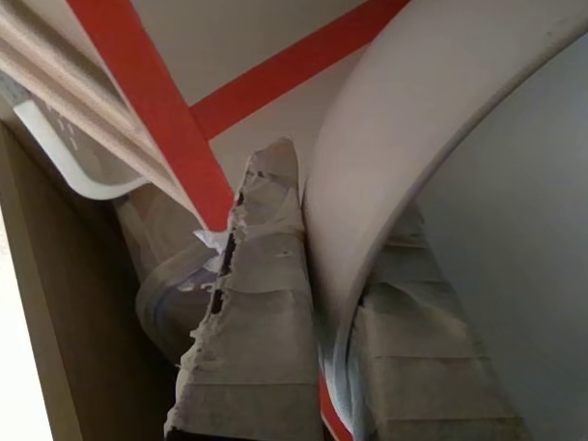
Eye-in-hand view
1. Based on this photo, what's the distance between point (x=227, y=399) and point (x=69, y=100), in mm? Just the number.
163
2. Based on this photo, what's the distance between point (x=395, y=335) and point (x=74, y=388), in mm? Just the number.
279
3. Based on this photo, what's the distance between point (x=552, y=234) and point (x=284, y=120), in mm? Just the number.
93
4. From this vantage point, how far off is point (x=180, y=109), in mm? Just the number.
125
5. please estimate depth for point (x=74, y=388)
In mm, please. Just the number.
327
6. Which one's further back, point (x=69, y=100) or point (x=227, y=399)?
point (x=69, y=100)
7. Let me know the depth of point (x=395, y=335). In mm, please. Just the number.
91
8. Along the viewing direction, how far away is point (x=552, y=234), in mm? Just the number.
184
